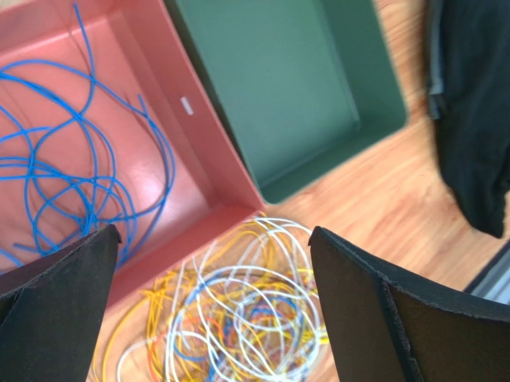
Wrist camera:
How far are the pincers' tips from the black cloth near (478, 78) (mm)? Roughly is fine. Straight-line range from the fingertips to the black cloth near (478, 78): 409 mm.
